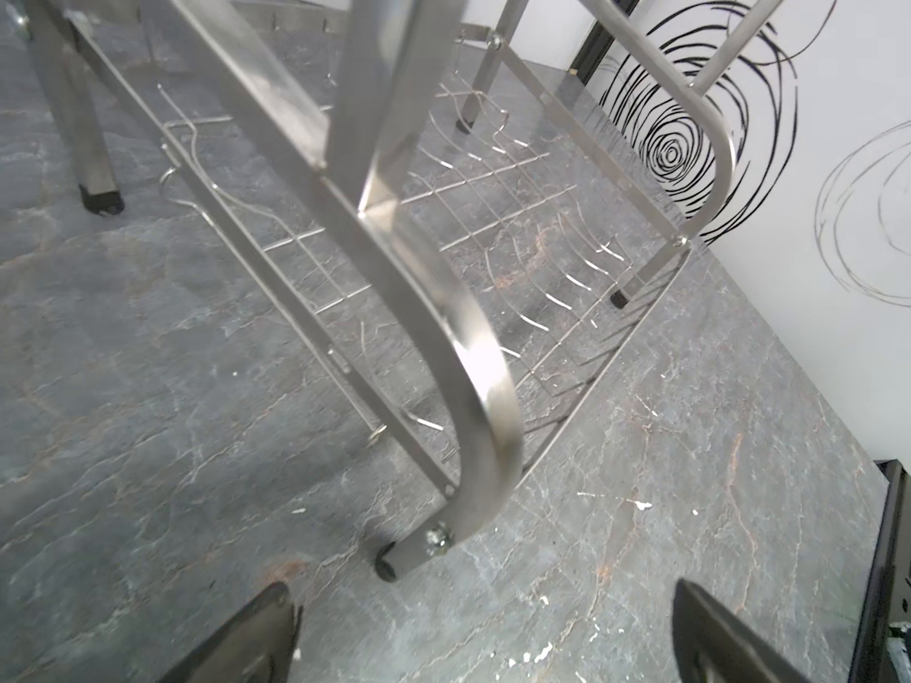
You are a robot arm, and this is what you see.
- tool-frame move to the rack leg at [55, 58]: 16.0 cm to the left, then 11.7 cm up, then 12.6 cm forward
- horizontal and vertical end effector correction for the dish rack at [467, 361]: 0.3 cm to the left, then 5.2 cm up
